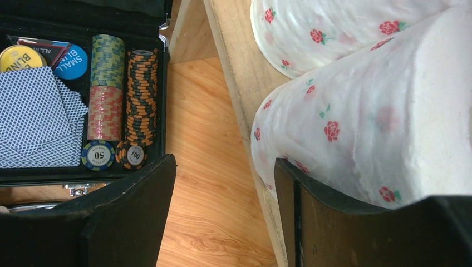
Operator: A person stands opposite the camera, facing it. Is 'reach right from the blue chip @ x=71, y=69' the right advice for getting the white dotted paper towel roll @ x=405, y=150?
(A) no
(B) yes
Robot: (A)
Operator: From the camera, which is not to the right of the other, the white dotted paper towel roll or the blue chip @ x=71, y=69?
(A) the blue chip
(B) the white dotted paper towel roll
Robot: (A)
